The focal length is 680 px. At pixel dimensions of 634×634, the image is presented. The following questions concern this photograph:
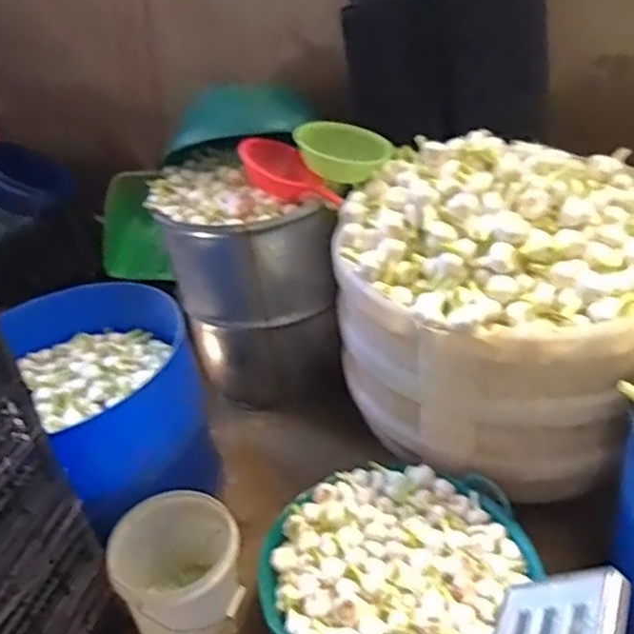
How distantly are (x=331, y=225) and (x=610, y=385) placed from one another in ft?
2.582

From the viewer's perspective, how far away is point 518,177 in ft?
4.917

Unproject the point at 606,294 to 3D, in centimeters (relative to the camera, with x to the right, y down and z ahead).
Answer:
(56.2, -4.5, 133.2)

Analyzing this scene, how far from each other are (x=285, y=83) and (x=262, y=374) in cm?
107.3

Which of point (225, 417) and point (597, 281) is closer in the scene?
point (597, 281)

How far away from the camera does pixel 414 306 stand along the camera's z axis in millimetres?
1408

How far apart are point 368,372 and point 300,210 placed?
460 mm

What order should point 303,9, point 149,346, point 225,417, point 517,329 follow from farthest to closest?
point 303,9, point 225,417, point 149,346, point 517,329

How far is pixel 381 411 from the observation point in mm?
1691

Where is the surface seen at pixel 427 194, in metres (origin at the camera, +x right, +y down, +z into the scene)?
(0.254, -0.282, 1.557)

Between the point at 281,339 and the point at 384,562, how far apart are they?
0.909m

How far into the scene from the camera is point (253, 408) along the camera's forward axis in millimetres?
2213

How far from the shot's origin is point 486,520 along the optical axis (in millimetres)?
1444

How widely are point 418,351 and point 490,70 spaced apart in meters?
0.737

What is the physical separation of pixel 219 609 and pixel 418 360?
2.112 feet

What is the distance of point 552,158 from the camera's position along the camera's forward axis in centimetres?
155.2

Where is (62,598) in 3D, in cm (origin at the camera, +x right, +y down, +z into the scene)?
(-48.7, 53.6, 133.3)

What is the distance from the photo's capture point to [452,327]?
53.18 inches

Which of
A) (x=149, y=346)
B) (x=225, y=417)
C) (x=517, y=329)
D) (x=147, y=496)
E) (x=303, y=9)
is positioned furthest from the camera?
(x=303, y=9)

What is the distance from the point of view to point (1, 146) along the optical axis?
254.5cm

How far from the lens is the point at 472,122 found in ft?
5.730

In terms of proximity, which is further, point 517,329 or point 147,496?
point 147,496

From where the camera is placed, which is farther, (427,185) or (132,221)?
(132,221)
